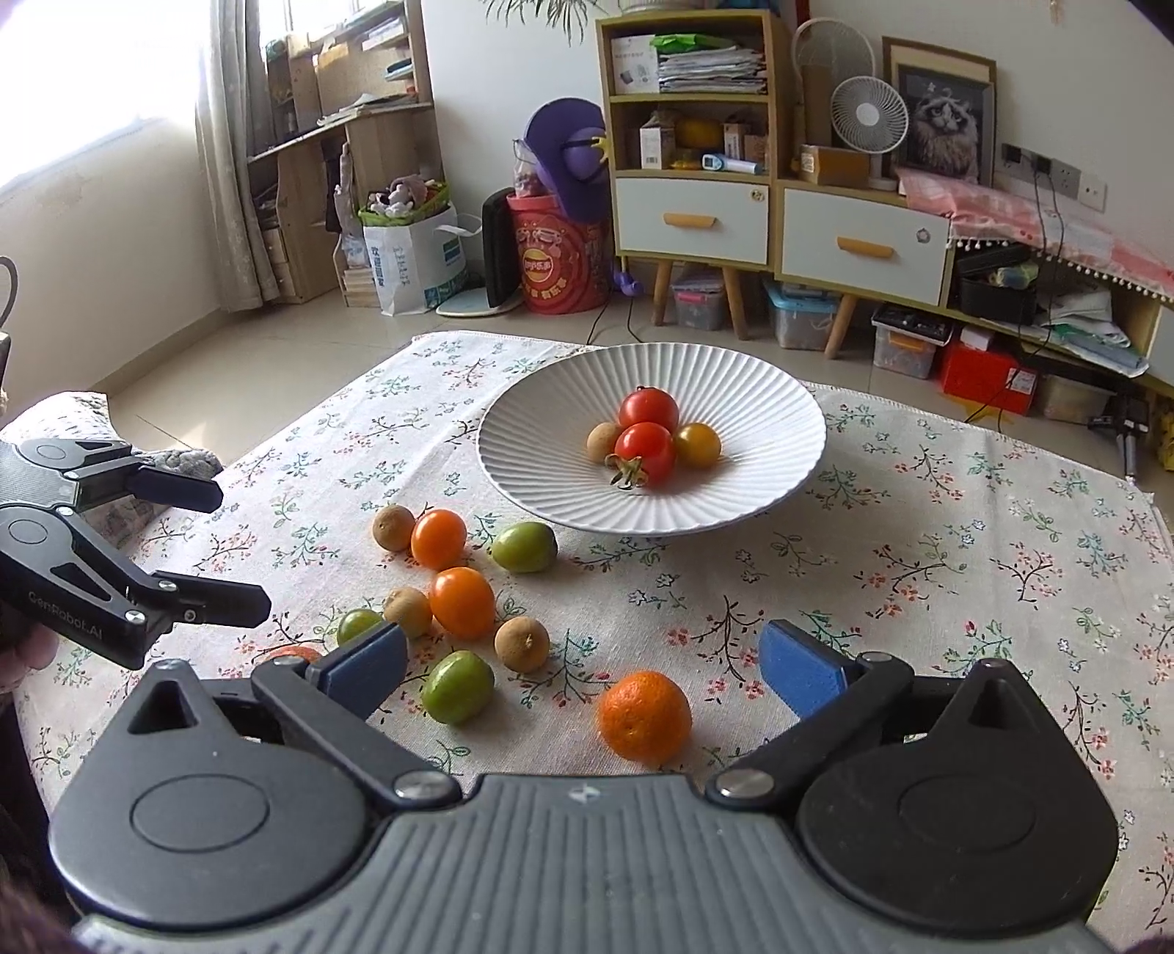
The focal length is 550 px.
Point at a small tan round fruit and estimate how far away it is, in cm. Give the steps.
Location: (523, 641)
Edge pixels: (502, 624), (543, 664)
Apparent size = √((543 − 502)² + (664 − 624)²) = 57 px
Actual size ≈ 2.5 cm
Distance = focal length × actual size / apparent size = 550 × 2.5 / 57 = 24.1 cm
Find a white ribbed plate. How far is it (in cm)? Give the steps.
Location: (764, 415)
Edge pixels: (478, 438), (825, 438)
Apparent size = 825 − 478 = 347 px
Actual size ≈ 19.9 cm
Distance = focal length × actual size / apparent size = 550 × 19.9 / 347 = 31.5 cm
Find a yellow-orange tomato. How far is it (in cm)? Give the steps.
Location: (462, 594)
Edge pixels: (430, 603), (494, 603)
Apparent size = 494 − 430 = 64 px
Actual size ≈ 3.1 cm
Distance = focal length × actual size / apparent size = 550 × 3.1 / 64 = 26.6 cm
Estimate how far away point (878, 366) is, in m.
1.090
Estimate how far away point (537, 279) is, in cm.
139.5
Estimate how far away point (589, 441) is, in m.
0.340
